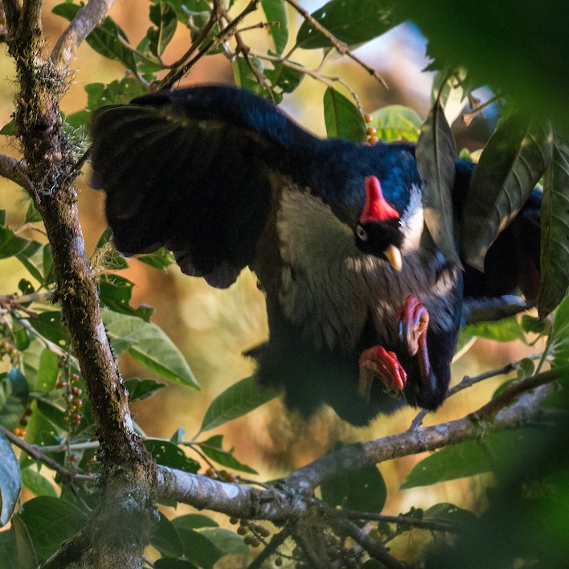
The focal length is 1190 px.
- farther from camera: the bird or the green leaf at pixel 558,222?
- The bird.
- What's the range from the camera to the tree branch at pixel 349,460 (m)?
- Approx. 1.31 meters.
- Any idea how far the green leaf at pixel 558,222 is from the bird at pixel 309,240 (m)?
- Approx. 0.42 meters.
